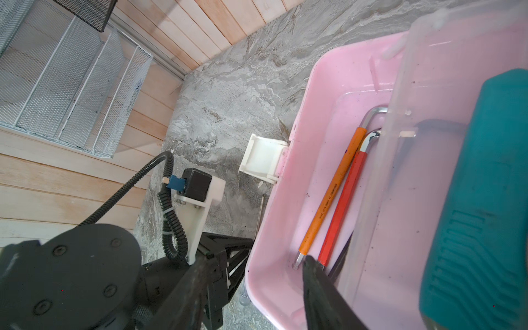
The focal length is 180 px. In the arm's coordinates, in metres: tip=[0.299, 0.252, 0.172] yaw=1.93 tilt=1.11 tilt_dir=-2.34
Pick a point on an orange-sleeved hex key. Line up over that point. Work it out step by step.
Orange-sleeved hex key: at (380, 109)
Going straight down, the gripper lands at: (340, 264)
Gap right in the picture ≈ 0.079 m
Gap up in the picture ≈ 0.153 m
Picture right, in the arm's axes = (cos(yaw), sin(yaw)) = (cos(1.93), sin(1.93)) = (-0.352, 0.936)
Picture up, in the arm's axes = (-sin(yaw), cos(yaw)) = (-0.936, -0.352)
Move = gap right × picture right + gap up × picture up = 0.079 × (-0.352, 0.936) + 0.153 × (-0.936, -0.352) = (-0.171, 0.020) m
Target = tip + move = (0.299, 0.252) + (-0.171, 0.020) = (0.128, 0.272) m
Distance to move = √((-0.171)² + 0.020²) = 0.172 m
Lined up before moving (within 0.02 m)? 0.172 ≥ 0.02, so no
